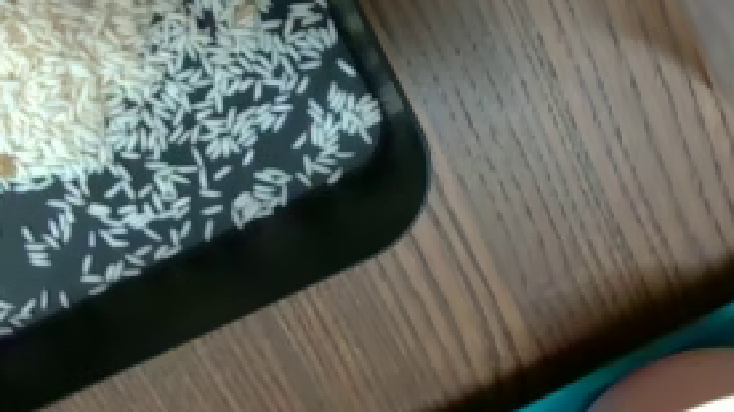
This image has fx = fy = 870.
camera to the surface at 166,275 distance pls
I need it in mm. Depth: 265 millimeters.
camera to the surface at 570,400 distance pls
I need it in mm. Depth: 281 millimeters.
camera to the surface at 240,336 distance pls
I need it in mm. Depth: 281 millimeters.
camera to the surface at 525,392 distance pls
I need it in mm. Depth: 293 millimeters.
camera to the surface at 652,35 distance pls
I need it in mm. Depth: 251 millimeters.
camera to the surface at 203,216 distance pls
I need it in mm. Depth: 261 millimeters.
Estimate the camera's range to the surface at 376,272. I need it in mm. It's 275 millimeters away.
